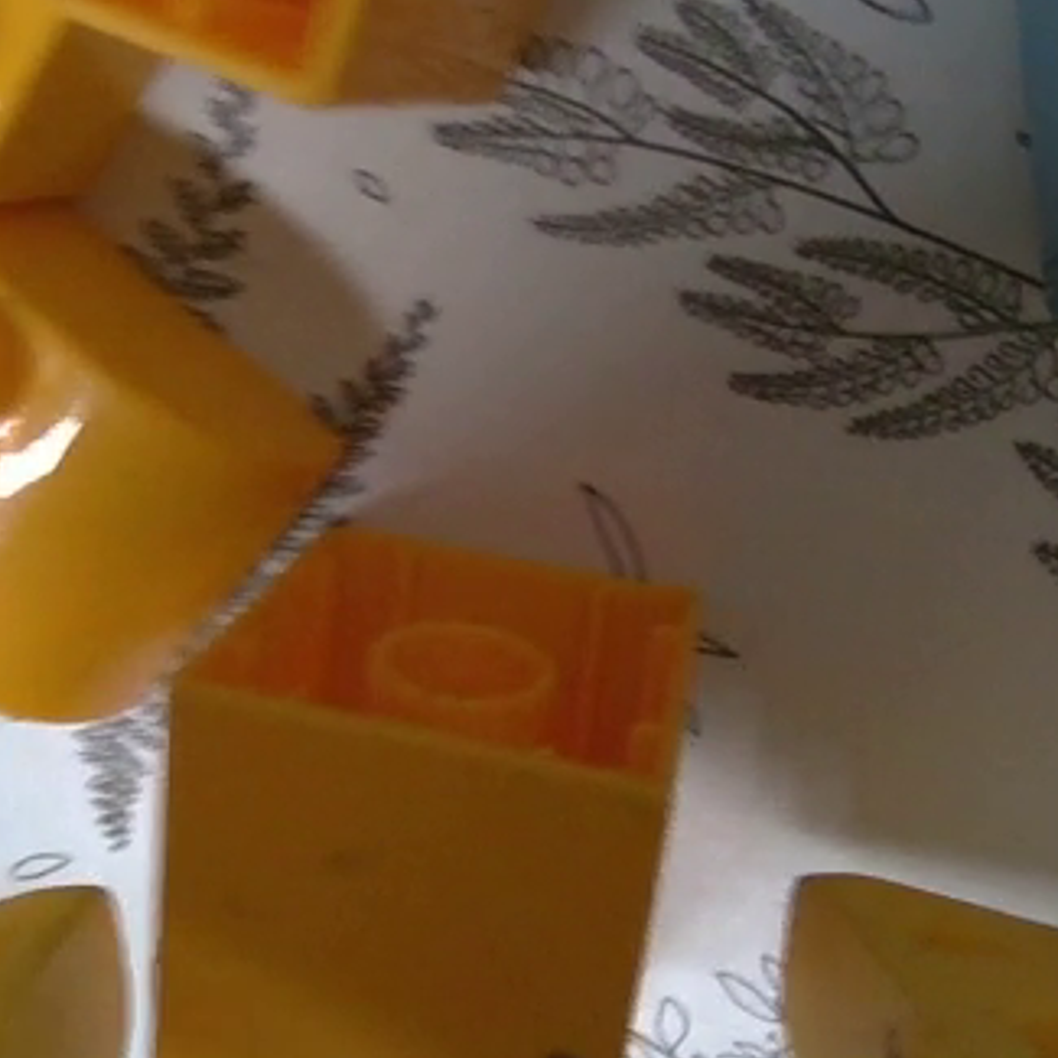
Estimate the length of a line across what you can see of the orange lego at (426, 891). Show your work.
Actual size ≈ 3.1 cm
Edge pixels: (164, 844), (647, 932)
Size in pixels = sqrt((647 - 164)^2 + (932 - 844)^2) = 491 px
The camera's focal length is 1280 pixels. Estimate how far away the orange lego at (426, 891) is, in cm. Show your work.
Distance from the camera = focal length * actual size / size in pixels = 1280 * 3.1 / 491 = 8.1 cm
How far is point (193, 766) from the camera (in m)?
0.079
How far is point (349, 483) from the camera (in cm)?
10.6
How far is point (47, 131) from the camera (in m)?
0.092
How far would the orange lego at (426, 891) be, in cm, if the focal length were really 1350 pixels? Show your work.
Distance from the camera = focal length * actual size / size in pixels = 1350 * 3.1 / 491 = 8.5 cm
